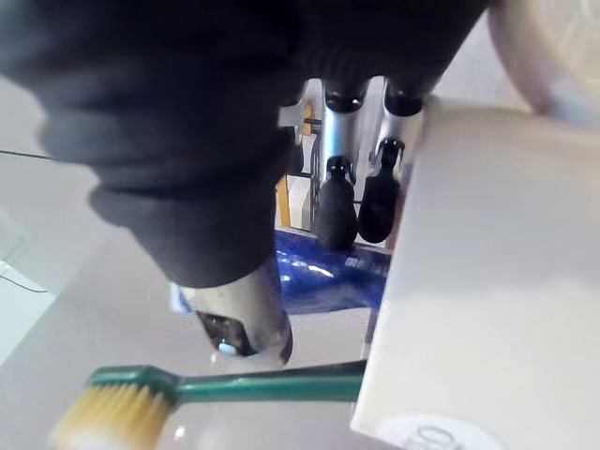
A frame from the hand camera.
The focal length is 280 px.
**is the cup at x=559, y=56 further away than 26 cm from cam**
No.

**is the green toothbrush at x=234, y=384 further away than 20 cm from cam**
No.

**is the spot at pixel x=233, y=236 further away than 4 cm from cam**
Yes.

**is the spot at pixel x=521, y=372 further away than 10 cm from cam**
No.

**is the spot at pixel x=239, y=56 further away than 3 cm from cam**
Yes.

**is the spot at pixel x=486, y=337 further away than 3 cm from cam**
Yes.

